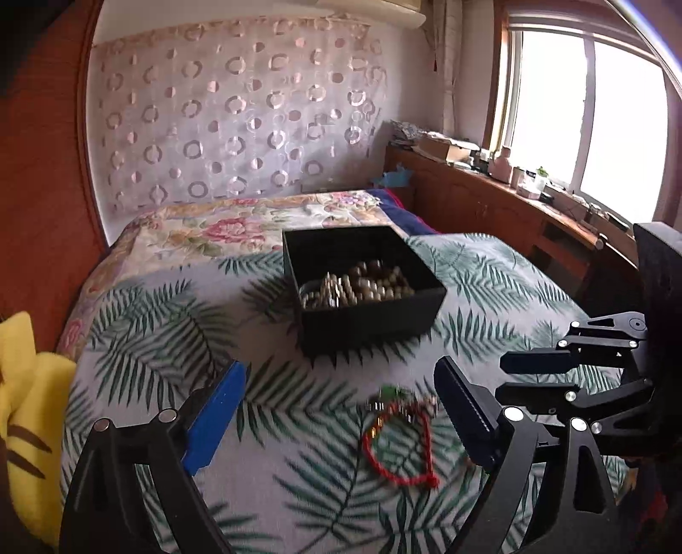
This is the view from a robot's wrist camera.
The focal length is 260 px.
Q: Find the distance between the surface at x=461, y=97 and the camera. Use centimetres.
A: 155.4 centimetres
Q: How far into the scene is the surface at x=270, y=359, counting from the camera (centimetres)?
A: 21.1 centimetres
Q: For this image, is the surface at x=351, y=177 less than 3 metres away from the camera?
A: Yes
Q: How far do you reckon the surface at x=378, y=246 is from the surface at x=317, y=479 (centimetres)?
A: 25.0 centimetres
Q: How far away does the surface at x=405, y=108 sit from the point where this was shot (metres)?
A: 1.862 metres
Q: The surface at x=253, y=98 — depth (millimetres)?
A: 1437 millimetres
